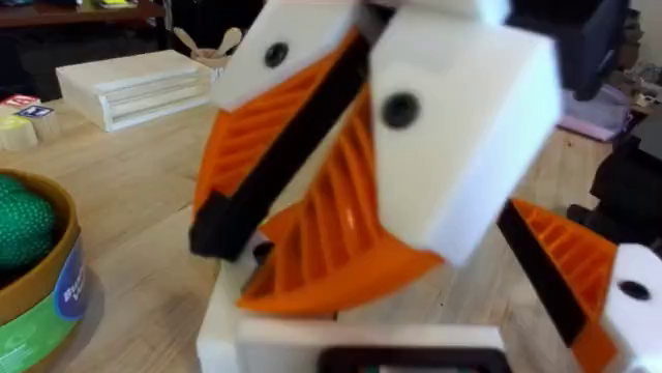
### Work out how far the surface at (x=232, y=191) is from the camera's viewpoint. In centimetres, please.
It's about 11.1 centimetres away.

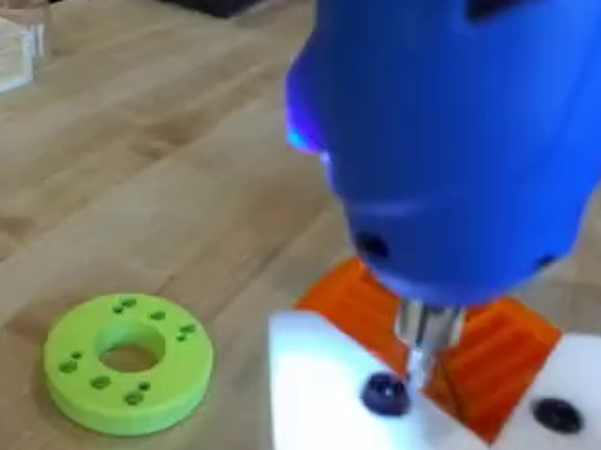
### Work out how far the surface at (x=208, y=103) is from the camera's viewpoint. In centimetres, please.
It's about 66.7 centimetres away.

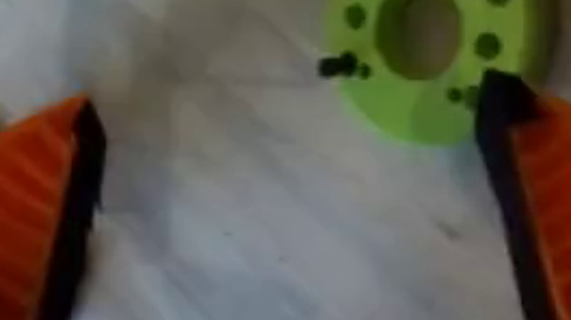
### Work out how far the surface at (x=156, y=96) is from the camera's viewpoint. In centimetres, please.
It's about 43.2 centimetres away.

